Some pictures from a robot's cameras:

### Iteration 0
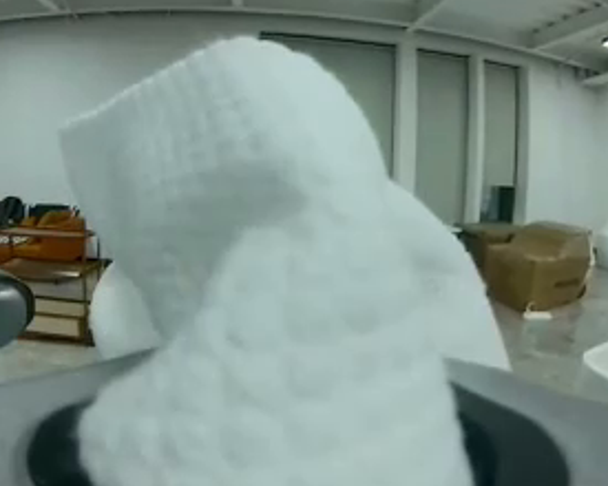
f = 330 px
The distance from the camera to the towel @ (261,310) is 0.07 metres.
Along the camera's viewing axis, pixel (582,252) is 2.47 metres out.
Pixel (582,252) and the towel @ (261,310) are 3.40 metres apart.

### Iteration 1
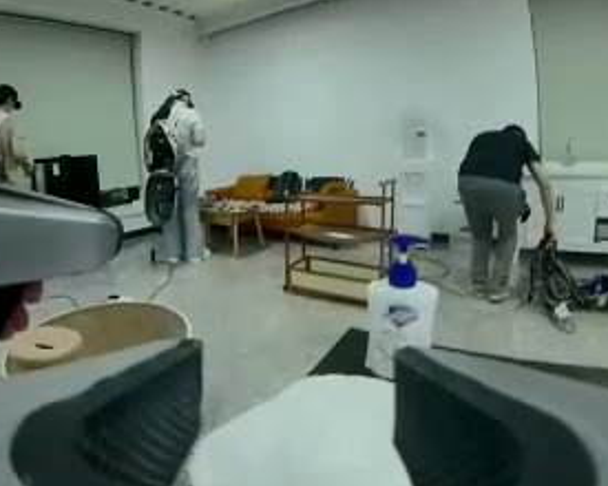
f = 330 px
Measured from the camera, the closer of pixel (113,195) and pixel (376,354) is pixel (376,354).

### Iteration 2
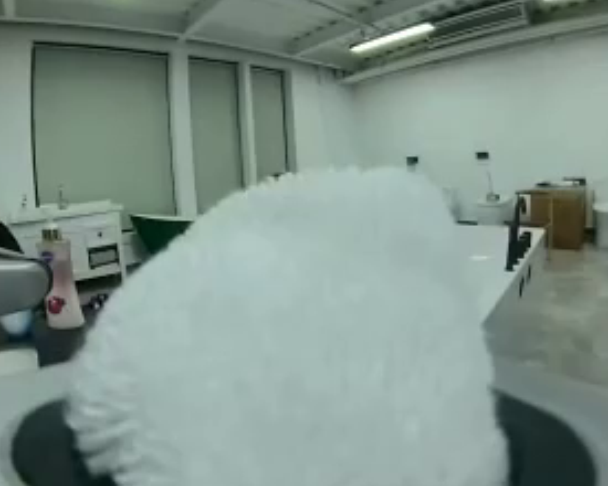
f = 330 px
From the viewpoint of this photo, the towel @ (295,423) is 0.06 metres away.
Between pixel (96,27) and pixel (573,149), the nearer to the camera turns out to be pixel (96,27).
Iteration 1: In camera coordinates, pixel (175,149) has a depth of 2.59 metres.
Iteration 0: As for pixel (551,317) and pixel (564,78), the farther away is pixel (564,78).
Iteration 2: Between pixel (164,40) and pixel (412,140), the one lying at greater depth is pixel (412,140).
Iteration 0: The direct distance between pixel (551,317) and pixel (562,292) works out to 0.27 metres.
